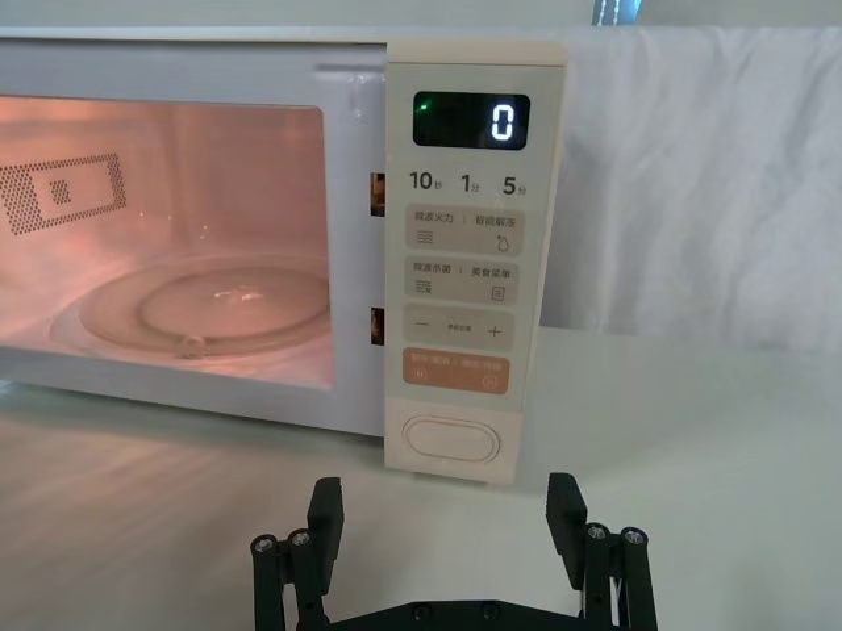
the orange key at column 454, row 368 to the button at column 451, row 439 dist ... 4.8 cm
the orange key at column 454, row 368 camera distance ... 28.5 cm
